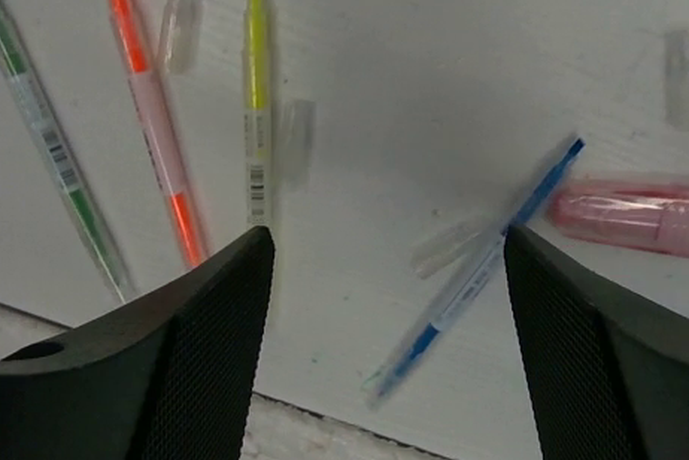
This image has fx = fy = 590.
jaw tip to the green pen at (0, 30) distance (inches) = 6.8
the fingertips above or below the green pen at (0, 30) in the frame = below
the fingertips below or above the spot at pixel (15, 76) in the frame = below
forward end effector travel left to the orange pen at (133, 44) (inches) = 3.4
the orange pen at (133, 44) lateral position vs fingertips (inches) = 3.7 to the left
